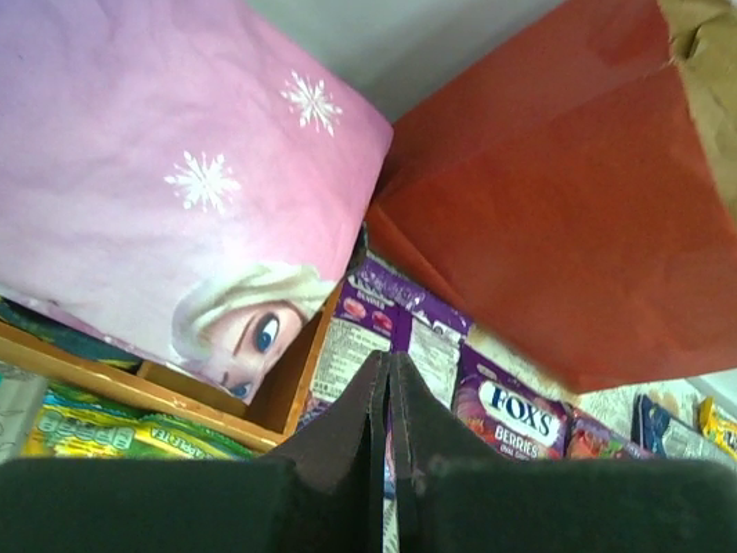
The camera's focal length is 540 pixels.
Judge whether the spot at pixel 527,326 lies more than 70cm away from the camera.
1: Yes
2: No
2
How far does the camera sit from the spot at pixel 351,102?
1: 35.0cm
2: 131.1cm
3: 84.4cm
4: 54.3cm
1
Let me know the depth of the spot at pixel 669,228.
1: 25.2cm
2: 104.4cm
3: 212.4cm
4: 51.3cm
1
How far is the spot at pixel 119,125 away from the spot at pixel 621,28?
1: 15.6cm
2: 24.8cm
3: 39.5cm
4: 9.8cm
2
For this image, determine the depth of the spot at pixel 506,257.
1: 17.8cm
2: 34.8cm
2
